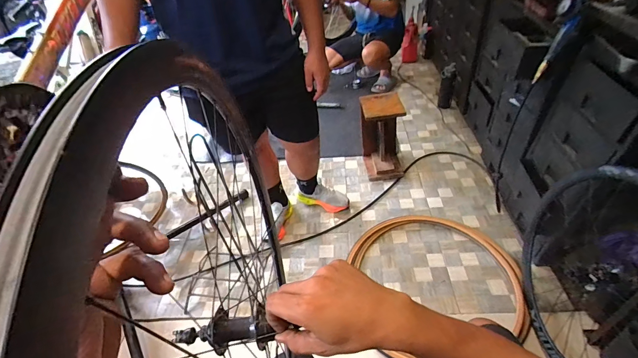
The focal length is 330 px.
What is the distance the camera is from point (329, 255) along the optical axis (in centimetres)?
143.7

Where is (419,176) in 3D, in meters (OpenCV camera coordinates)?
(0.533, -0.016, 1.738)

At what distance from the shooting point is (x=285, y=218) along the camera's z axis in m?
1.589

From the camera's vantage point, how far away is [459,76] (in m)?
2.105

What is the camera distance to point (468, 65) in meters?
1.978

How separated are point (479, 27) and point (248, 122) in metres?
1.488

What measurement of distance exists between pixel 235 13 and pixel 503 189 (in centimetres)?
126.6

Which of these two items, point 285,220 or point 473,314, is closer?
point 473,314

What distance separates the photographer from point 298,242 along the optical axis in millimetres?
1509

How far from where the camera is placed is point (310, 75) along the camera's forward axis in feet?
3.462

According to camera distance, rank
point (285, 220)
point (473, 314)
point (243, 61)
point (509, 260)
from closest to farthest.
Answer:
point (243, 61)
point (473, 314)
point (509, 260)
point (285, 220)

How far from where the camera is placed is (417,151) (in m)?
1.906

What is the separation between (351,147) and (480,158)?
70.9 centimetres

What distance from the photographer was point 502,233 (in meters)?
1.417

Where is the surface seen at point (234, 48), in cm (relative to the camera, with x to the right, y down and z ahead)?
(-23.8, -36.6, 91.7)

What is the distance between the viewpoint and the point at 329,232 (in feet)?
4.979

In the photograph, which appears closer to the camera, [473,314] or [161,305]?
[473,314]

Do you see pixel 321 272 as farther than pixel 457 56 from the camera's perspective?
No

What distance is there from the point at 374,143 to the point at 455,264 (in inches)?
29.00

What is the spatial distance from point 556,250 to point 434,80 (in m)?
1.644

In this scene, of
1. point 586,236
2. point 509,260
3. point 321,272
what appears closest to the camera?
point 321,272

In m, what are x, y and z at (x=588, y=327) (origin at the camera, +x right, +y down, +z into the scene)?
(0.858, 0.474, 1.041)

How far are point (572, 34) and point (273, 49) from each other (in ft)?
3.280
